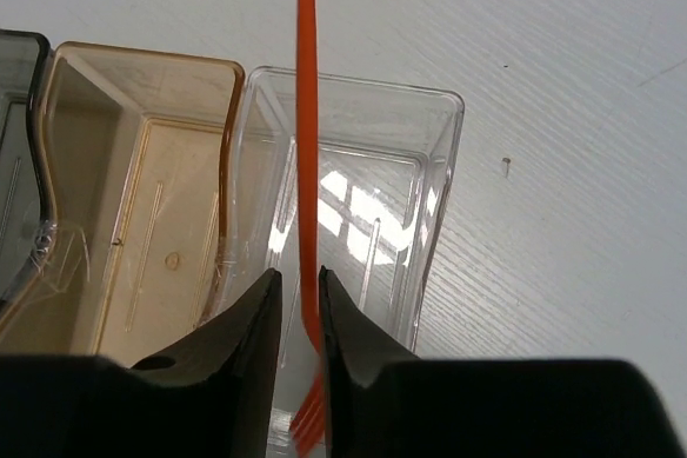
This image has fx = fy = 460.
Estimate the camera's range to the orange fork. Answer in inches. Roughly is fine.

around 8 in

